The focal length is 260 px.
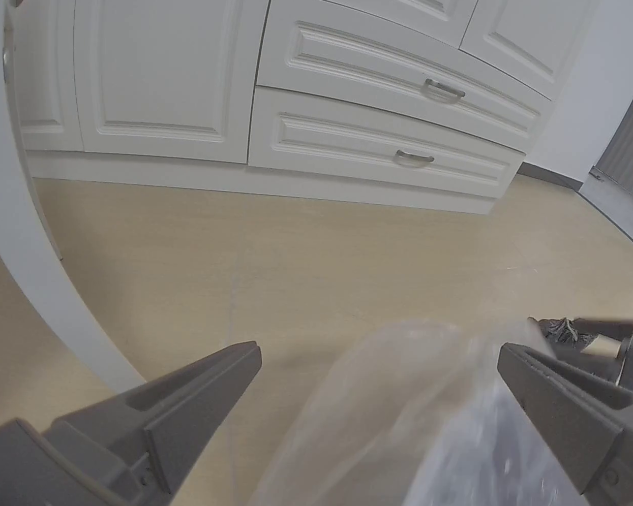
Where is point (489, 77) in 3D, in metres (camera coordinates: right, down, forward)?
(0.391, -0.409, 0.442)

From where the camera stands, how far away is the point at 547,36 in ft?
1.15

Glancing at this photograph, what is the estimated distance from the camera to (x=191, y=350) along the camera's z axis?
36.3cm

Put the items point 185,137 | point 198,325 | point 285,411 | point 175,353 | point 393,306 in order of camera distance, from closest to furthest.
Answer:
point 285,411 → point 175,353 → point 198,325 → point 393,306 → point 185,137

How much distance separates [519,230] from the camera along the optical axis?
77.1 centimetres

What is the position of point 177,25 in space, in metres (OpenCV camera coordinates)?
(-0.276, -0.390, 0.353)

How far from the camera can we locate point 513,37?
369 mm

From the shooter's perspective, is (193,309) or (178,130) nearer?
(193,309)

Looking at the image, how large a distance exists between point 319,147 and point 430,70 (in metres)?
0.30

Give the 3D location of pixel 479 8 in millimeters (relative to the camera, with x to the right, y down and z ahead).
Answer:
(316, -511, 334)

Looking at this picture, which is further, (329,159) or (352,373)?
(329,159)

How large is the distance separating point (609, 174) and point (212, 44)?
6703 mm

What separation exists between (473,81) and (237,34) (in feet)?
1.69

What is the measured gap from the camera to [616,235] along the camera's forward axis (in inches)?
40.17

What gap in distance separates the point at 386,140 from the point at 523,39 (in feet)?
1.44

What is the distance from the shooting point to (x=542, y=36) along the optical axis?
1.160 ft

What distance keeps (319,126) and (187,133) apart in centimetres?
28.5

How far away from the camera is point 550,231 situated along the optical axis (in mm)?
820

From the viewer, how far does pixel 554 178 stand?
1371 millimetres

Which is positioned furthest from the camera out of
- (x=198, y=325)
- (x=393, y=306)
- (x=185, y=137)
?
(x=185, y=137)

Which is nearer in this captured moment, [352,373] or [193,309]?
[352,373]

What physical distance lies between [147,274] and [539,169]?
2.06m

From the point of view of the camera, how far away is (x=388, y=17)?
0.36m
